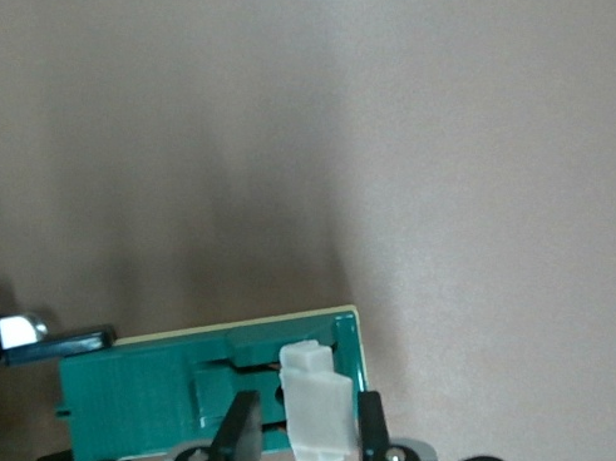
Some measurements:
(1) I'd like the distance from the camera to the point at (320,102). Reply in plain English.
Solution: Roughly 22.6 centimeters from the viewpoint.
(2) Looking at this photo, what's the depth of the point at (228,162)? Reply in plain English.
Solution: Its depth is about 22.6 centimeters.
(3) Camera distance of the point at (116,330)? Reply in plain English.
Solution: Estimated at 22.3 centimeters.
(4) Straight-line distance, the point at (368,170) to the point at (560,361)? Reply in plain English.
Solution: It's about 12.5 centimeters.
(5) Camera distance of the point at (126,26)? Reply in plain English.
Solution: 23.1 centimeters.
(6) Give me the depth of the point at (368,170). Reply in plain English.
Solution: 22.3 centimeters from the camera.
